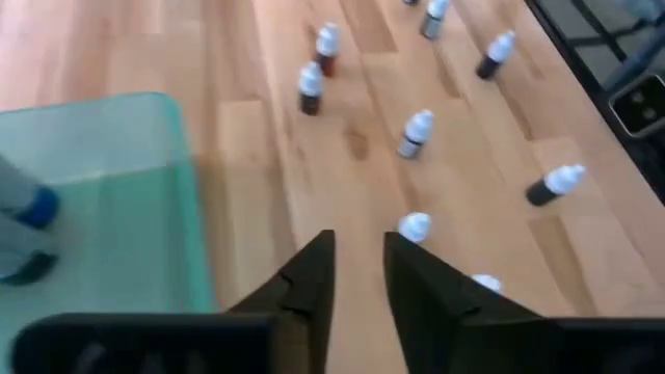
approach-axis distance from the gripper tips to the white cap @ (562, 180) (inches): 5
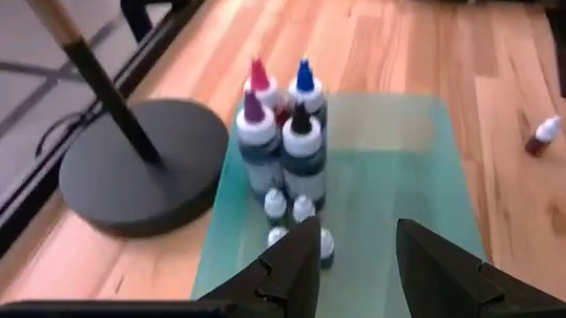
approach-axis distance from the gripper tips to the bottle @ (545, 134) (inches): 9
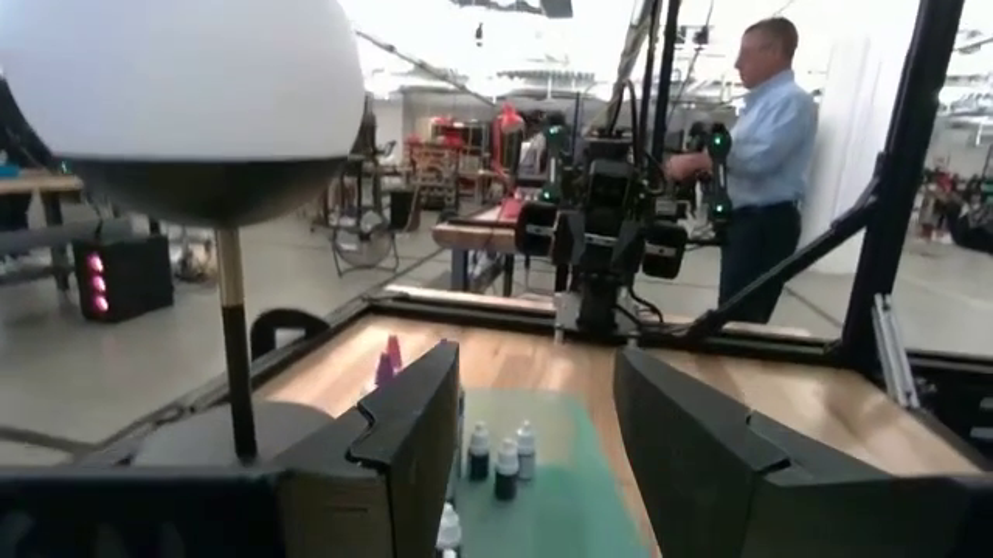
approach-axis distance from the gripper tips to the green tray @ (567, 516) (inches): 8
